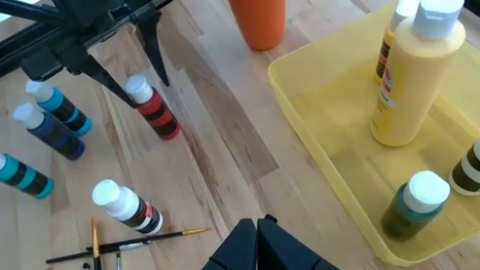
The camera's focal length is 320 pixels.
Which direction of camera yaw, right or left, would take the red-bodied paint bottle near column 152, row 107 farther from the middle of the image? Answer: Right
Starting from the middle of the photo, should the arm slide right or left to avoid the white cap near column 427, row 189? Answer: Left
Measured horizontally, which side edge of the photo is a longer distance from the white cap near column 427, row 189: right or left? Answer: Left
By the rule that equal-sized things look smaller with distance, which of two equal-sized objects at these positions would seem smallest, the white cap near column 427, row 189 or the red-bodied paint bottle near column 152, row 107? Answer: The red-bodied paint bottle
Which side should I shove the red-bodied paint bottle near column 152, row 107 from, left or right, so it slides out of the frame across the more distant side edge? Answer: Left
